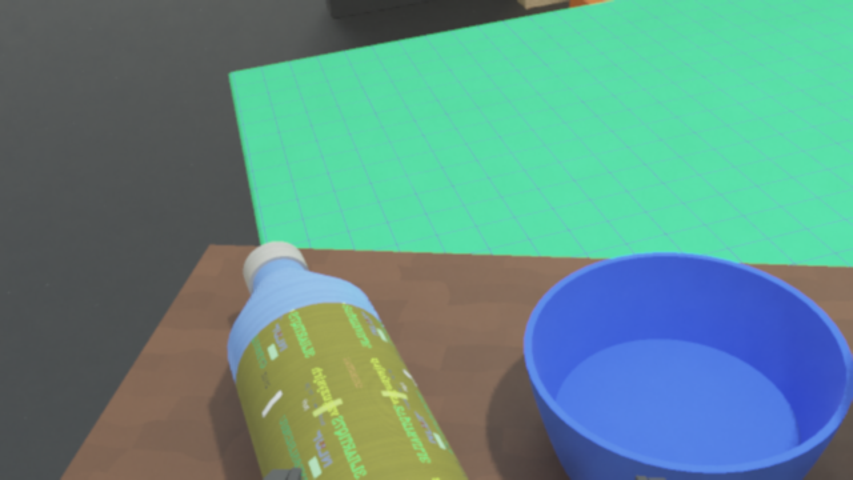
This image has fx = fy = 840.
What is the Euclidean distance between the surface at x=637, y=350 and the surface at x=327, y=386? 15.5 centimeters
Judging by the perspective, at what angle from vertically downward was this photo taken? 55°
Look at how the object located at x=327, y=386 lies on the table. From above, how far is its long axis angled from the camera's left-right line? 68°
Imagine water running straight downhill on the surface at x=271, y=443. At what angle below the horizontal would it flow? 55°
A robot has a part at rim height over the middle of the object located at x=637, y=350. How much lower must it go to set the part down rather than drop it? 4.1 centimeters
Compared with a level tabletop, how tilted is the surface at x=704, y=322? 76°
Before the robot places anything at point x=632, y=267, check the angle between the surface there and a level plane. 83°
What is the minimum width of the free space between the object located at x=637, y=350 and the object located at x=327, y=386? 3.8 centimeters
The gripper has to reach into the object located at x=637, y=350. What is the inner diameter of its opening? 11.5 centimeters
